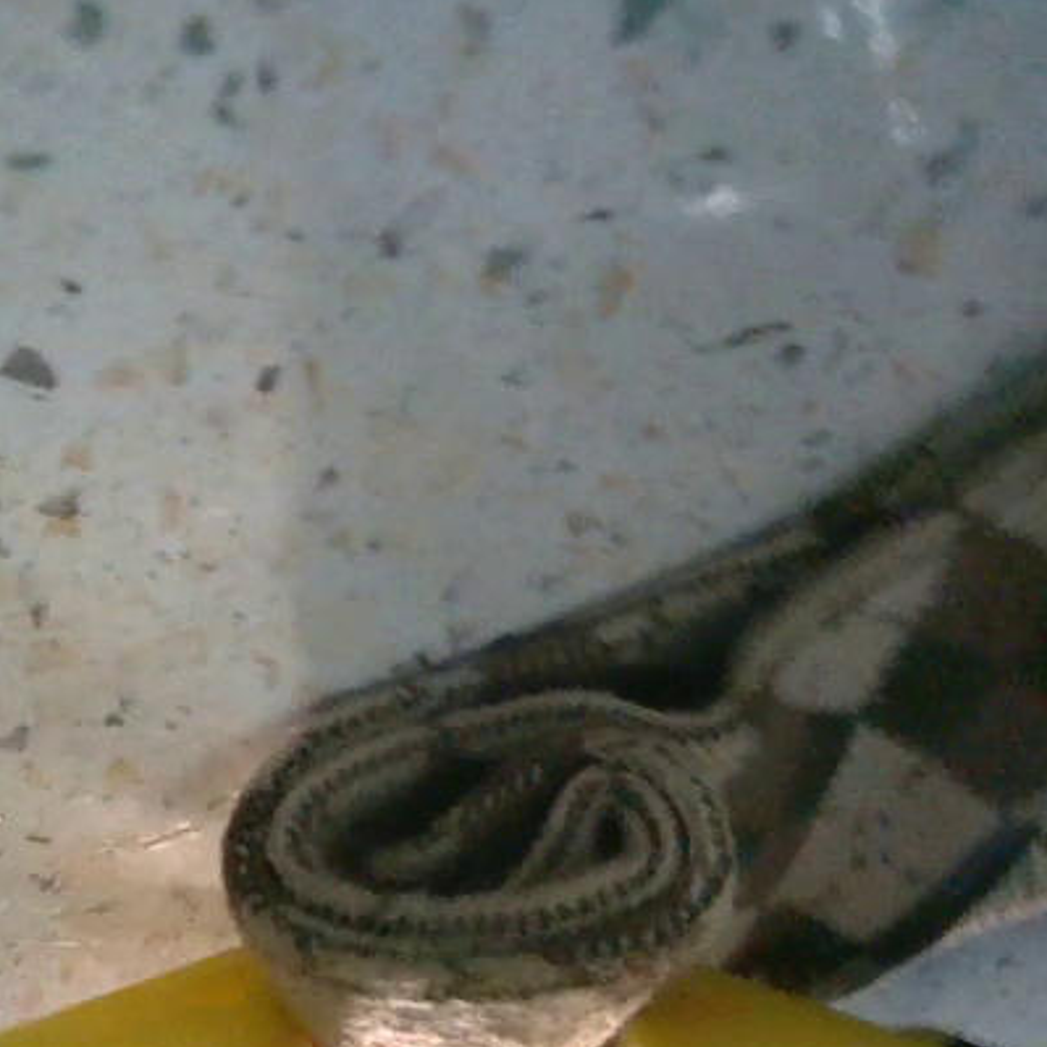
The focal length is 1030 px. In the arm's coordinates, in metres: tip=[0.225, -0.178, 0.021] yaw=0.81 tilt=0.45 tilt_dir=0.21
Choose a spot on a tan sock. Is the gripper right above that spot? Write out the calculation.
Tan sock: pixel (478, 846)
Going straight down, the gripper lands at: (452, 995)
Gap right in the picture: about 0.001 m
Gap up in the picture: about 0.022 m
Picture right, in the arm's axes = (cos(yaw), sin(yaw)) = (cos(0.81), sin(0.81)) = (0.689, 0.724)
Picture up, in the arm's axes = (-sin(yaw), cos(yaw)) = (-0.724, 0.689)
Move = gap right * picture right + gap up * picture up = 0.001 * (0.689, 0.724) + 0.022 * (-0.724, 0.689) = (-0.015, 0.016) m
New position = tip + move = (0.225, -0.178) + (-0.015, 0.016) = (0.210, -0.162) m
Distance to move = sqrt((-0.015)^2 + 0.016^2) = 0.022 m
Lined up (within 0.02 m)? 0.022 >= 0.02, so no
